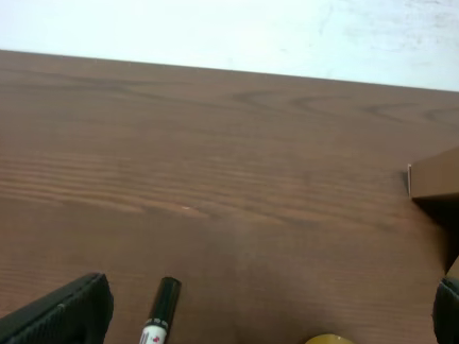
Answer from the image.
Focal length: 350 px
In tool coordinates, the vertical delta from the gripper's pointing axis to the marker at (156, 327) is 12.0 cm down.
Only counting the approach direction, the marker at (156, 327) is forward of the fingertip plane by 8.8 cm.
Lining my fingers up with the marker at (156, 327) takes a sideways move of 7.4 cm to the left.
